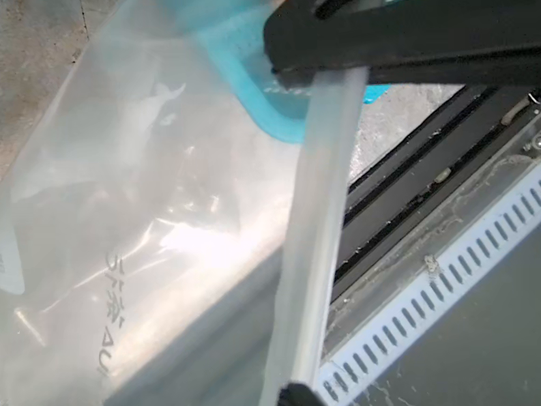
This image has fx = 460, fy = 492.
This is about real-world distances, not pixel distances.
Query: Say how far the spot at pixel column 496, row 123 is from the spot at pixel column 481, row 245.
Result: 10.4 centimetres
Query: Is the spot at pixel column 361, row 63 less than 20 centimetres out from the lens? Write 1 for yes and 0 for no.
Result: 1
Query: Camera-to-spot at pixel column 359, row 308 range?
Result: 44.1 centimetres
